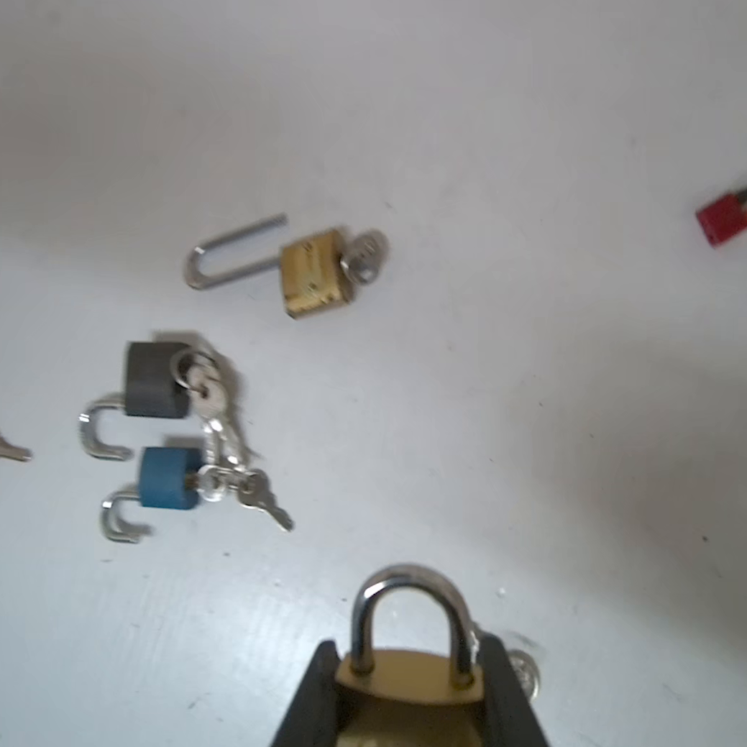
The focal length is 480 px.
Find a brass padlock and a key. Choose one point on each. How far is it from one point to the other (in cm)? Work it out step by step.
Brass padlock: pixel (410, 746), depth: about 6.7 cm
Key: pixel (257, 497), depth: about 20.0 cm
Difference in the image plane: about 6.4 cm
Depth difference = 20.0 - 6.7 = 13.3 cm
Straight-line distance = sqrt(difference in the image plane^2 + depth difference^2) = sqrt(6.4^2 + 13.3^2) = 14.8 cm
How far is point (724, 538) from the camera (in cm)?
15.3
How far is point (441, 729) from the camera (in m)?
0.069
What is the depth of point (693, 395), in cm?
16.2
